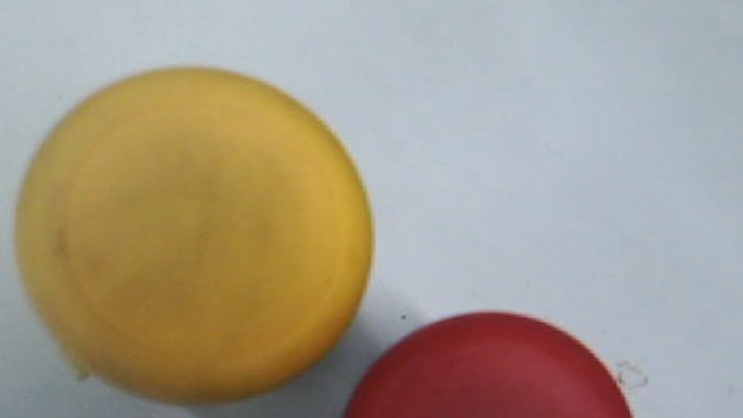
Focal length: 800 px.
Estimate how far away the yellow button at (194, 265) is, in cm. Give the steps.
Real span: about 3.7 cm
Opposite edges: (194, 68), (194, 400)
Span in pixels = 400 - 68 = 332 px
Distance from the camera = focal length * real span / span in pixels = 800 * 3.7 / 332 = 8.9 cm
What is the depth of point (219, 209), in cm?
9.0
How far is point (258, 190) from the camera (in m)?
0.091
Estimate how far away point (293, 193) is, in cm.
9.3
